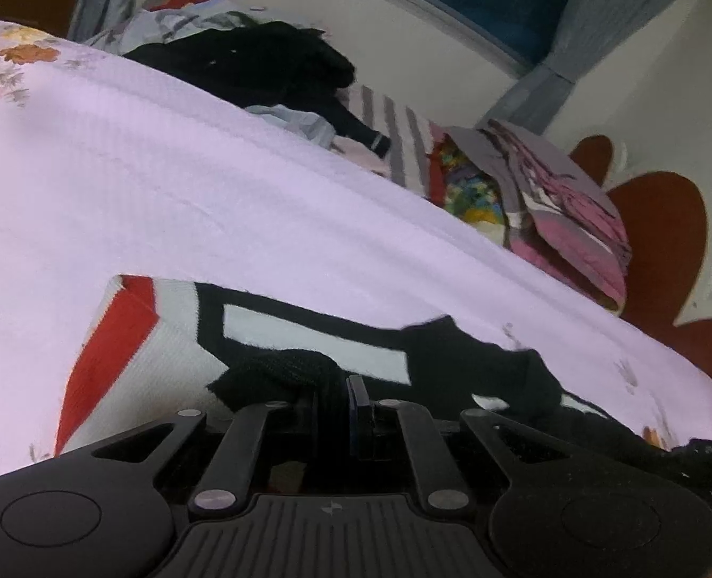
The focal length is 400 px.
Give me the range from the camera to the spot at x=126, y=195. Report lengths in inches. 8.1
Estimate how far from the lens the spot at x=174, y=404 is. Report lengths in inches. 5.5
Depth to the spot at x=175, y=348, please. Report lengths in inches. 5.9
